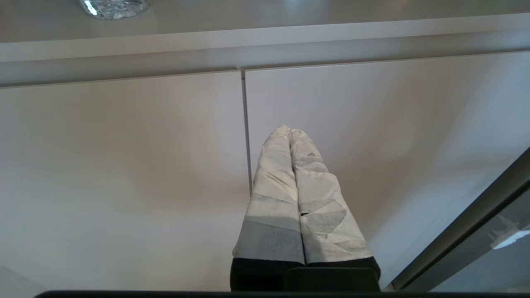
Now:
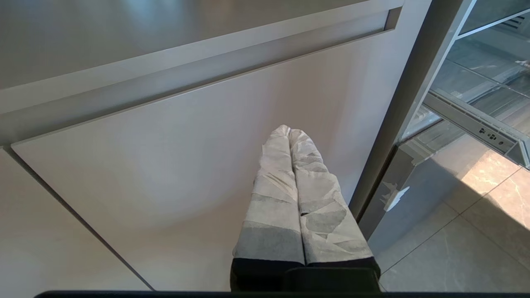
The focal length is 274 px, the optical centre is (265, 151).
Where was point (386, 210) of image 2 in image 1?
[494, 247]
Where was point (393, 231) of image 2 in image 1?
[483, 279]
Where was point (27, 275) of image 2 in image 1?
[200, 181]
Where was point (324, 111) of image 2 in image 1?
[476, 119]
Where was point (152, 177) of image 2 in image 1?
[316, 133]
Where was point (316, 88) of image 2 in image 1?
[481, 93]
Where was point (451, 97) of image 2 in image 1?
out of view
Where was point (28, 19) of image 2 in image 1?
out of view
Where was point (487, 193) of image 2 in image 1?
out of view
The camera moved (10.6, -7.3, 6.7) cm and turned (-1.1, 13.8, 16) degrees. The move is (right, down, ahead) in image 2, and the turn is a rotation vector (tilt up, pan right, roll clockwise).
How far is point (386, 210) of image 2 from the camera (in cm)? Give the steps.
In image 1: (494, 247)
Lens distortion: small
Without the rotation = (494, 247) rotated by (1.1, -13.8, -16) degrees = (412, 179)
Disparity in y = 179 − 210 = -31 px
Pixels from centre = 179 − 151 = 28 px
Depth = (focal length × move down − pixels from centre × move ahead) ÷ disparity = (274 × (-7.3) − 28 × 6.7) ÷ (-31) = (-2000.2 − 187.6) ÷ (-31) = -2187.8 ÷ (-31) = 70.6 cm
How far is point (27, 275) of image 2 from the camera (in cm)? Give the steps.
In image 1: (200, 181)
Lens distortion: small
Without the rotation = (200, 181) rotated by (1.1, -13.8, -16) degrees = (137, 206)
Disparity in x = 137 − 27 = 110 px
Pixels from centre = 137 − 265 = -128 px
Depth = (focal length × move right − pixels from centre × move ahead) ÷ disparity = (274 × 10.6 − (-128) × 6.7) ÷ 110 = (2904.4 − (-857.6)) ÷ 110 = 3762 ÷ 110 = 34.2 cm
